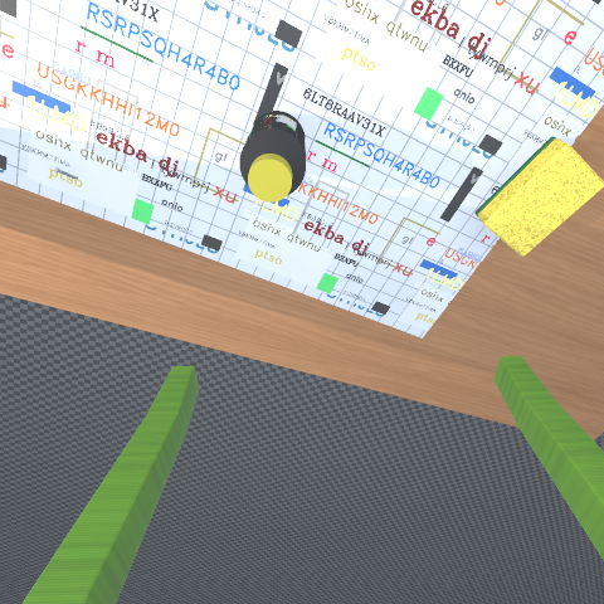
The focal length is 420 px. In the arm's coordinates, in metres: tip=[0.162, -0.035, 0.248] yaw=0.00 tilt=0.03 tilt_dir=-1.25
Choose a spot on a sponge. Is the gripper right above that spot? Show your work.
Sponge: at (540, 196)
Going straight down, the gripper lands at: (319, 147)
Offset right in the picture: about 0.199 m
Offset up in the picture: about -0.042 m
Picture right, in the arm's axes = (cos(yaw), sin(yaw)) = (cos(0.00), sin(0.00)) = (1.000, 0.000)
Picture up, in the arm's axes = (-sin(yaw), cos(yaw)) = (0.000, 1.000)
Move = offset right * picture right + offset up * picture up = 0.199 * (1.000, 0.000) + (-0.042) * (0.000, 1.000) = (0.199, -0.042) m
Target = tip + move = (0.162, -0.035) + (0.199, -0.042) = (0.361, -0.077) m
Length of the move = sqrt(0.199^2 + (-0.042)^2) = 0.203 m
Lined up (within 0.02 m)? 0.203 >= 0.02, so no
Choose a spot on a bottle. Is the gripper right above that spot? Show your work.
Bottle: at (273, 156)
Going straight down, the gripper lands at: (319, 147)
Offset right in the picture: about -0.034 m
Offset up in the picture: about 0.021 m, after correcting for the viewing angle (in raw pixels, the point is below the landing spot)
Picture right, in the arm's axes = (cos(yaw), sin(yaw)) = (cos(0.00), sin(0.00)) = (1.000, 0.000)
Picture up, in the arm's axes = (-sin(yaw), cos(yaw)) = (0.000, 1.000)
Move = offset right * picture right + offset up * picture up = -0.034 * (1.000, 0.000) + 0.021 * (0.000, 1.000) = (-0.034, 0.021) m
Target = tip + move = (0.162, -0.035) + (-0.034, 0.021) = (0.128, -0.014) m
Length of the move = sqrt((-0.034)^2 + 0.021^2) = 0.040 m
Lined up (within 0.02 m)? 0.040 >= 0.02, so no
